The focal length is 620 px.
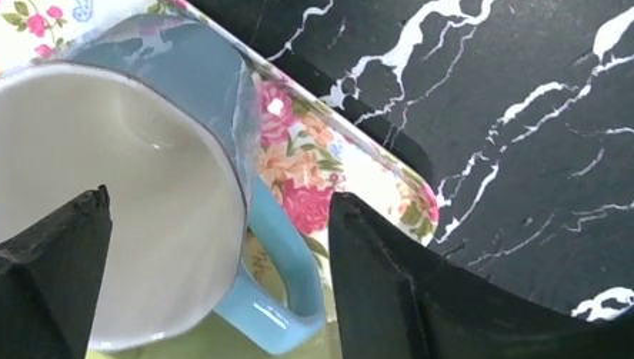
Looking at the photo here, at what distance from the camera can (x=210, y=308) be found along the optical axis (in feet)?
0.538

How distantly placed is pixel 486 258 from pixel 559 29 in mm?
104

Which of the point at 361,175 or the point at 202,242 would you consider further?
the point at 361,175

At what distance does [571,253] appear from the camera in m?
0.285

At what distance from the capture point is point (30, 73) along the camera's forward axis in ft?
0.451

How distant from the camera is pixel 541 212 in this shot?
27.7 centimetres

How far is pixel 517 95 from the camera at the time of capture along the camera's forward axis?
10.04 inches

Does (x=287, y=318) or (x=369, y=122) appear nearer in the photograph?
(x=287, y=318)

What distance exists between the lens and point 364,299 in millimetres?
104

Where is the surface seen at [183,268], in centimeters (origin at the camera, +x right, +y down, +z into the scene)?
(-3.9, 2.5, 17.8)

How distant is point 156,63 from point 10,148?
0.164ft

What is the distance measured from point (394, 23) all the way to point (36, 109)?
0.461 feet

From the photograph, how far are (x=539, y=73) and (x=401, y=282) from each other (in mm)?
186

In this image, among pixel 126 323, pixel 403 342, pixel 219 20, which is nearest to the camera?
pixel 403 342

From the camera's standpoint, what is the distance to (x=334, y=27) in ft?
0.804

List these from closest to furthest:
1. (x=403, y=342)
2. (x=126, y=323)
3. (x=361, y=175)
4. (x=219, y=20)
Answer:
1. (x=403, y=342)
2. (x=126, y=323)
3. (x=219, y=20)
4. (x=361, y=175)

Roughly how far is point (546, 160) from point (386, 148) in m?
0.065

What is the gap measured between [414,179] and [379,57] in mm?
51

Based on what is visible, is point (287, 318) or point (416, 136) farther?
point (416, 136)

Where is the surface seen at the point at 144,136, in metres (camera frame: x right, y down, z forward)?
(-0.069, -0.017, 0.242)

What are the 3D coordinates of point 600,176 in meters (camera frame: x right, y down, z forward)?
(0.116, -0.002, 0.269)

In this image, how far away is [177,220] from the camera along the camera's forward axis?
198mm

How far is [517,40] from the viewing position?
0.246m
